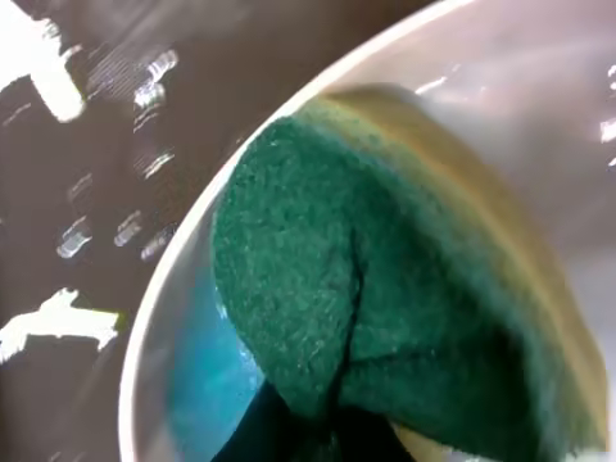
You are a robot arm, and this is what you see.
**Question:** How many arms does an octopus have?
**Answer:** An octopus has eight arms.

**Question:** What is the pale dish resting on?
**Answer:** It is on a dark brown, shiny surface.

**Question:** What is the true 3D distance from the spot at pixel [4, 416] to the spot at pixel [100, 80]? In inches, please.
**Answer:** 3.6 inches

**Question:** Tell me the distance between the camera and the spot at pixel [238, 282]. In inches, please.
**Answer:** 3.1 inches

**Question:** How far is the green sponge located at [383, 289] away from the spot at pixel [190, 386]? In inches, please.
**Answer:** 2.3 inches

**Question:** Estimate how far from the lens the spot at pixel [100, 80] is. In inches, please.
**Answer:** 3.2 inches

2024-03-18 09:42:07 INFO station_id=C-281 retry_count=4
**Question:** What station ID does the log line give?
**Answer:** C-281

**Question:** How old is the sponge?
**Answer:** I can't tell the sponge's age from a photo.

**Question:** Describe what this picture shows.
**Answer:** A close-up of a green and yellow sponge held by a dark gripper over a pale, round-edged dish with something blue in it, on a dark brown surface with bright reflections.

